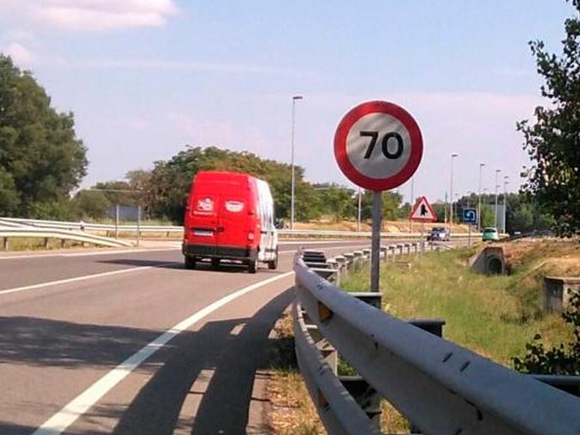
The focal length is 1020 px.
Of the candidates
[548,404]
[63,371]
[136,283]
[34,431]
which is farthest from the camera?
[136,283]

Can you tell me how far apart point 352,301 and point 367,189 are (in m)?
2.58

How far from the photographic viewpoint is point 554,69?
8519mm

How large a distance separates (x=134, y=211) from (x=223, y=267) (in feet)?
48.8

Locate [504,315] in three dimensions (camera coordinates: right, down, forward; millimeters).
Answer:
(4999, 2296, 23623)

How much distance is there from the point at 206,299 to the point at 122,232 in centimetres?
4318

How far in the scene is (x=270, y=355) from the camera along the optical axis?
1092cm

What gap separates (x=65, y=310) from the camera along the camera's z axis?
14.9 m

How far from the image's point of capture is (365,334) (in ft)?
16.9

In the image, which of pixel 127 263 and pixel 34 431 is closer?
pixel 34 431

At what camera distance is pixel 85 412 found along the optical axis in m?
7.64

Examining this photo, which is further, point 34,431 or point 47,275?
point 47,275

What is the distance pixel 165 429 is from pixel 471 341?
9.03 meters

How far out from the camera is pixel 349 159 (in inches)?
313

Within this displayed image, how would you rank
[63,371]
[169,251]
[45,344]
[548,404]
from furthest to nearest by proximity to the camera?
[169,251] > [45,344] > [63,371] > [548,404]

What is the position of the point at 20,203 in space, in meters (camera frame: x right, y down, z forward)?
(-18.21, -0.95, 71.04)

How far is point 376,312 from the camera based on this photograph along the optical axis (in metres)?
5.09

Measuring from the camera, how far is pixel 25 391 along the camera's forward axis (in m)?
8.42

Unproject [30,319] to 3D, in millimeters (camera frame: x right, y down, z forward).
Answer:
(-3339, 1311, 13574)

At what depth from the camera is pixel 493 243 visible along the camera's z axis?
52.2 meters

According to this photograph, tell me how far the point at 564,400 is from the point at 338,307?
346 cm

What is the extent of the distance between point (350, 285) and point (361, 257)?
922 centimetres

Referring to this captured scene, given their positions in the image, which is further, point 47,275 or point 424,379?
point 47,275
